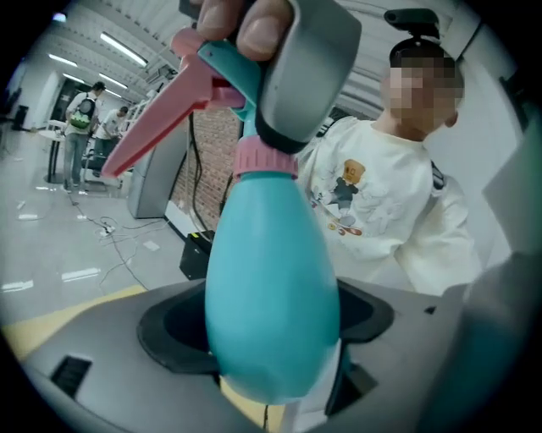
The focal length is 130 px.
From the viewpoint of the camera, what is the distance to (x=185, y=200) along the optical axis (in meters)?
1.837

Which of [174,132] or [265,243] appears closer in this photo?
[265,243]

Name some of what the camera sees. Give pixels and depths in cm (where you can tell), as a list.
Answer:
- pink trigger (157,118)
- teal spray bottle (271,287)
- pink collar (265,158): 7.0 cm

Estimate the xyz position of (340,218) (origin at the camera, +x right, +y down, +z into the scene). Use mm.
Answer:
(134, 4, 222)

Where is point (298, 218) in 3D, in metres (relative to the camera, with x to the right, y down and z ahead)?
(0.015, 0.001, 0.066)

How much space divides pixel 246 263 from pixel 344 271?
0.198 meters

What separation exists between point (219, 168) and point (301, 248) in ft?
6.029

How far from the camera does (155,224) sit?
167.3 centimetres

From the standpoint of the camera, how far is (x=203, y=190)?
171.7 centimetres

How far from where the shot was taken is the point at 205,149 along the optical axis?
67.16 inches

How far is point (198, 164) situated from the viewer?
1742 millimetres

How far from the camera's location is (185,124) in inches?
69.62

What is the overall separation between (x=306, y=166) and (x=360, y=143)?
0.420ft

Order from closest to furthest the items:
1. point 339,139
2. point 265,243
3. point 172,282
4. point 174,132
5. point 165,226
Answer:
point 265,243, point 339,139, point 172,282, point 174,132, point 165,226

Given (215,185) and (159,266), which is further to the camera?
(215,185)

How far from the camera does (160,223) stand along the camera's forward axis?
5.788 ft

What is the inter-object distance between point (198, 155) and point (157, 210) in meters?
1.184

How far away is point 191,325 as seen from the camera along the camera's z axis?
5.9 centimetres
